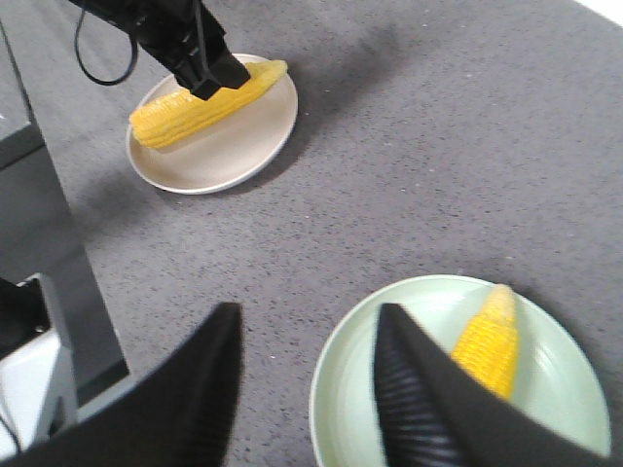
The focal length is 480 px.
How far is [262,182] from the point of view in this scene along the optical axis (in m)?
0.482

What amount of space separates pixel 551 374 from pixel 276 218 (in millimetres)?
255

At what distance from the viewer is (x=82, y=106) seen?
60.0 cm

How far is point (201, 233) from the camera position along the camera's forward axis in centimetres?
46.6

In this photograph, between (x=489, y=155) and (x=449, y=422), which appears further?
(x=489, y=155)

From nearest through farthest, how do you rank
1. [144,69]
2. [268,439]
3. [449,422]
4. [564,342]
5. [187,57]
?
[449,422] → [564,342] → [268,439] → [187,57] → [144,69]

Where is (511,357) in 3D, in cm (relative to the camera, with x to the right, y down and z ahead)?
(13.2, 9.1, 32.3)

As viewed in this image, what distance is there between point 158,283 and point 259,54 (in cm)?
29.8

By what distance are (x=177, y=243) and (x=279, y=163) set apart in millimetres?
127

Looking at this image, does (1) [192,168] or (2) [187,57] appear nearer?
(2) [187,57]

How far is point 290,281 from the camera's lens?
0.420 m

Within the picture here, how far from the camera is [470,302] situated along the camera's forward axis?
36.5cm

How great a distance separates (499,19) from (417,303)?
34.5 cm

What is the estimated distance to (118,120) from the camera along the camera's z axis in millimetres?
574

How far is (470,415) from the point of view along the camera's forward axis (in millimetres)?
73

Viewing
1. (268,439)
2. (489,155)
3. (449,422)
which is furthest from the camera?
(489,155)

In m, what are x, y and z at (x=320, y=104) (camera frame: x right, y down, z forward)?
(0.010, -0.124, 0.520)

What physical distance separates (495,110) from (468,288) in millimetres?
200

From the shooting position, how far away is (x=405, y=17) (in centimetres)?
56.3

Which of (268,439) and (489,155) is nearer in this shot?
(268,439)

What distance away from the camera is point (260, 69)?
518 mm

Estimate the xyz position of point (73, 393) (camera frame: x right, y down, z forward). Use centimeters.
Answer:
(-25.6, 18.8, 52.8)

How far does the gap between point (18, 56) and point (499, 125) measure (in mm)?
644
